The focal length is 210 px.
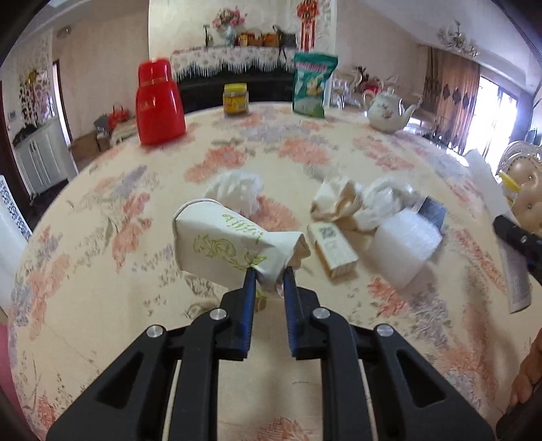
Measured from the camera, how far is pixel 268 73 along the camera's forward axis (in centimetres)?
203.7

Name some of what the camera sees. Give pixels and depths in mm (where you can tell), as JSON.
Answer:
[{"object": "white teapot", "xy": [386, 112], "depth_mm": 551}, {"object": "round table", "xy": [101, 203], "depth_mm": 281}, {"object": "padded chair", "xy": [525, 176]}, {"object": "crushed white paper cup", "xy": [220, 247], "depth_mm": 130}, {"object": "yellow jar", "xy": [235, 99], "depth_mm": 591}, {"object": "crumpled white tissue", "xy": [237, 190], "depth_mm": 237}]

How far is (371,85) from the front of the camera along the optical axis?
9.077 ft

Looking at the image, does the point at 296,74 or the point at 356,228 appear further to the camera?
the point at 296,74

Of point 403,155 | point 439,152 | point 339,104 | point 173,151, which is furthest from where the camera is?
point 339,104

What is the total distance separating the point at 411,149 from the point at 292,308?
675 millimetres

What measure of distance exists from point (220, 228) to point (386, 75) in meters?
4.79

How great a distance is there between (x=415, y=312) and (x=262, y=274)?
0.562 ft

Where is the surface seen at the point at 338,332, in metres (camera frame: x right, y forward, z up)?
(0.024, 0.064, -0.039)

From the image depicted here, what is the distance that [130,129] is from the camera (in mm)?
1896

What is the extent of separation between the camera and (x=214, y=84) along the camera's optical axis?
1790 mm

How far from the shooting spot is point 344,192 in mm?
208

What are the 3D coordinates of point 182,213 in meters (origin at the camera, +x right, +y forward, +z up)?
(-0.062, 0.139, 0.007)

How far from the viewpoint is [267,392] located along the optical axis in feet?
0.39

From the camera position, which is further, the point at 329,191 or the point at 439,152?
the point at 439,152

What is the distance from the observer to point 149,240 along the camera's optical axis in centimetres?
22.6

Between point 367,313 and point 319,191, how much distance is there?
14.8 cm

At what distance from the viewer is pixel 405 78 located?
124.23 inches
